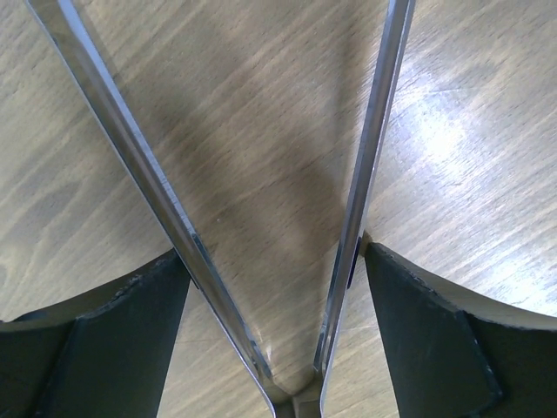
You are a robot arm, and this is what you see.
### How far does the camera sit from the spot at (79, 387) in inches? Format: JSON
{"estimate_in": 2.7}

### Looking at this photo, what's the depth of the spot at (38, 218) in inches? Format: JSON
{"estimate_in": 5.7}

### How far is the spot at (207, 237) from where the picture was taken in inches? Format: JSON
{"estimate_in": 5.8}

